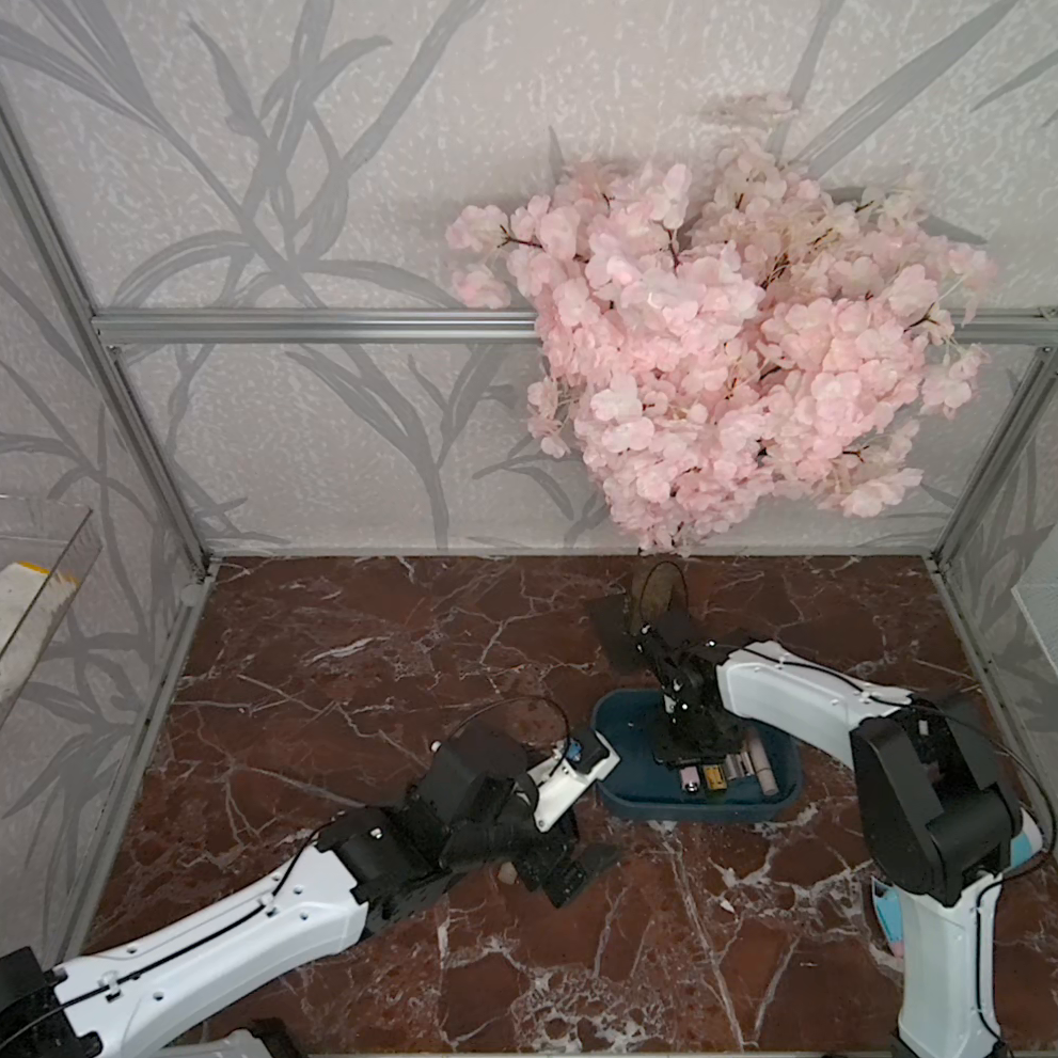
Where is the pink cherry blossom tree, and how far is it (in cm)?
(737, 331), 61.8 cm
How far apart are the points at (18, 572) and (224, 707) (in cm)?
34.6
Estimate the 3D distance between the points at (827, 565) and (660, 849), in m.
0.554
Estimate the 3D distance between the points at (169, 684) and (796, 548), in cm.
98.0
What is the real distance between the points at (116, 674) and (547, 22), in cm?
92.3
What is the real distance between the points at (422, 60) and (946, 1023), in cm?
98.4
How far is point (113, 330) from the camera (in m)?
0.953
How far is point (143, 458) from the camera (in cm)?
108.4
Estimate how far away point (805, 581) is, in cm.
120.8
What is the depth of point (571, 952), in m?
0.852
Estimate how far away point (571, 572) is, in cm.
121.4
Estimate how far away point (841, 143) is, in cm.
83.4
